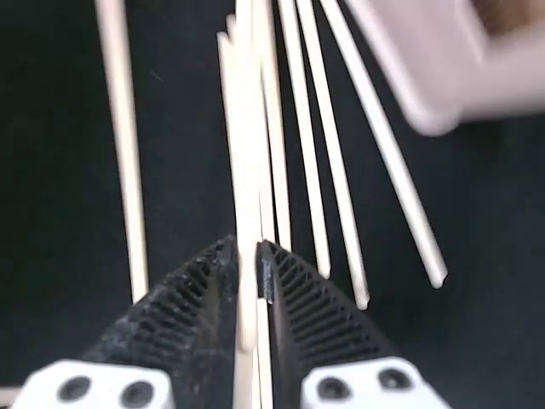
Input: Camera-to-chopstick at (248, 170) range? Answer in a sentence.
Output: The range from the camera to the chopstick at (248, 170) is 176 millimetres.
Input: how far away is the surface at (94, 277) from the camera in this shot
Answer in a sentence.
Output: The scene depth at the surface at (94, 277) is 169 millimetres.
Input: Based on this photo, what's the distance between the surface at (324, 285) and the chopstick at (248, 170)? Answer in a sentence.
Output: The real-world distance between the surface at (324, 285) and the chopstick at (248, 170) is approximately 82 millimetres.
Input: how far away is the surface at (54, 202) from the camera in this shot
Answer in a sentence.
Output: The surface at (54, 202) lies at roughly 164 millimetres from the camera.
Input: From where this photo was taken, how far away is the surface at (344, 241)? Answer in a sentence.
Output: The distance between the lens and the surface at (344, 241) is 188 millimetres.
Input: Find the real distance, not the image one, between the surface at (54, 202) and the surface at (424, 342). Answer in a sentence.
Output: The distance separating the surface at (54, 202) and the surface at (424, 342) is roughly 189 millimetres.
